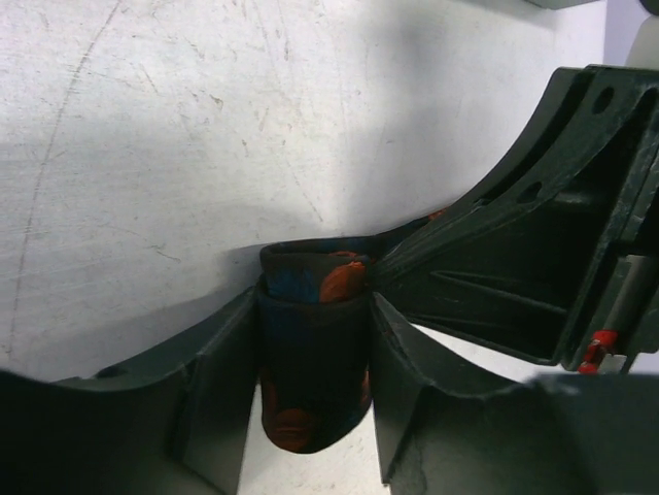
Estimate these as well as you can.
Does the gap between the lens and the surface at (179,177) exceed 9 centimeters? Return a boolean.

true

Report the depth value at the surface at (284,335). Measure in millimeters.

130

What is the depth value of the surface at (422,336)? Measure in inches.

3.8

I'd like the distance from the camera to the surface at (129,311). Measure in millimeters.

119

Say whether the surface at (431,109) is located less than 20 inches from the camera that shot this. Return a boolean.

true

